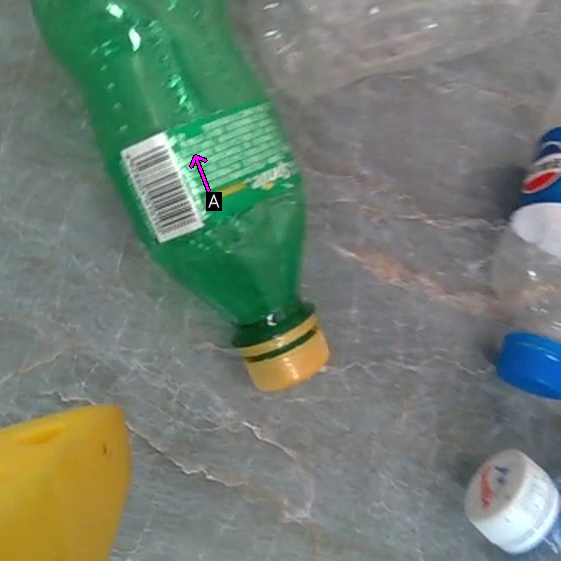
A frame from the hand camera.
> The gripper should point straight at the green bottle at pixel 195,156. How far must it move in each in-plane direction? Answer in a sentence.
Relative to where the gripper currently aims, the green bottle at pixel 195,156 lies 4.6 centimeters left and 0.3 centimeters up.
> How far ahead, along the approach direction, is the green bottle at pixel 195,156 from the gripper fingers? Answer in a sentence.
The approach-axis offset between the TCP and the green bottle at pixel 195,156 is 10.6 centimeters.
